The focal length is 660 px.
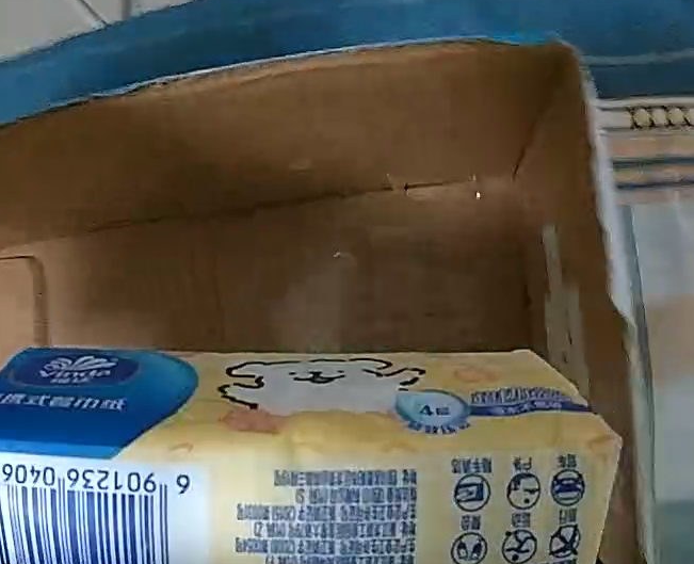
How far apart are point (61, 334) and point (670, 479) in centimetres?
24.6

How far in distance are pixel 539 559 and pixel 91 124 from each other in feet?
0.468

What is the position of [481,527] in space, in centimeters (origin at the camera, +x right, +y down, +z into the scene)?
(1.8, 3.1, 8.1)

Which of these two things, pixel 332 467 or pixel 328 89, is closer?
pixel 332 467

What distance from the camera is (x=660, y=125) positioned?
0.227 m

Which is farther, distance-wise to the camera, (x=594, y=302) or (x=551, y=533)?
(x=594, y=302)

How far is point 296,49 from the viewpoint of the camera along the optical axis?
259mm

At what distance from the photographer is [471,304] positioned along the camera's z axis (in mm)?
232

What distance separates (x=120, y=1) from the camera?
3.623ft

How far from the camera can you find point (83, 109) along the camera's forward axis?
0.148m

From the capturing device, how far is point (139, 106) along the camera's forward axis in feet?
0.494

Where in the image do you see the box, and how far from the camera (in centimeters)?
[220, 207], 24.0 centimeters

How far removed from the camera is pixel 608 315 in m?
0.133

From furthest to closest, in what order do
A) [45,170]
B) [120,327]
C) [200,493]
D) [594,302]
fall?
[120,327]
[45,170]
[594,302]
[200,493]

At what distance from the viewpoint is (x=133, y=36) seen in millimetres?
279

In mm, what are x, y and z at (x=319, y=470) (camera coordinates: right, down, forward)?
(-3, 23, 79)

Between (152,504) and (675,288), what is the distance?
0.205 meters

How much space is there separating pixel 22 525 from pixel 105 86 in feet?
0.796
